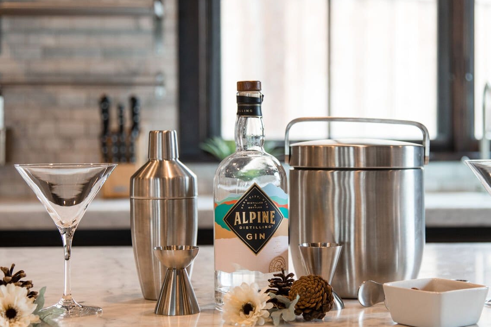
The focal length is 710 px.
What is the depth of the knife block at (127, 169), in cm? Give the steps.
Edge pixels: (148, 131), (114, 198)
Physical size ≈ 31.7 cm
Size in the image = sqrt((148 - 114)^2 + (198 - 131)^2) = 75 px
Depth = focal length * physical size / size in the image = 710 * 31.7 / 75 = 300.1 cm
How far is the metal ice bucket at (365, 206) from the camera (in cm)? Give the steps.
Edge pixels: (354, 117), (354, 297)
Physical size ≈ 26.3 cm
Size in the image = 297 - 117 = 180 px
Depth = focal length * physical size / size in the image = 710 * 26.3 / 180 = 103.7 cm
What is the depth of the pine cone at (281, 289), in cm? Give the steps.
Edge pixels: (283, 271), (274, 308)
Physical size ≈ 4.9 cm
Size in the image = sqrt((283 - 274)^2 + (308 - 271)^2) = 38 px
Depth = focal length * physical size / size in the image = 710 * 4.9 / 38 = 91.6 cm
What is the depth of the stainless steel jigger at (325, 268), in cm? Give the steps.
Edge pixels: (330, 242), (332, 310)
Physical size ≈ 9.0 cm
Size in the image = sqrt((332 - 330)^2 + (310 - 242)^2) = 68 px
Depth = focal length * physical size / size in the image = 710 * 9.0 / 68 = 94.0 cm
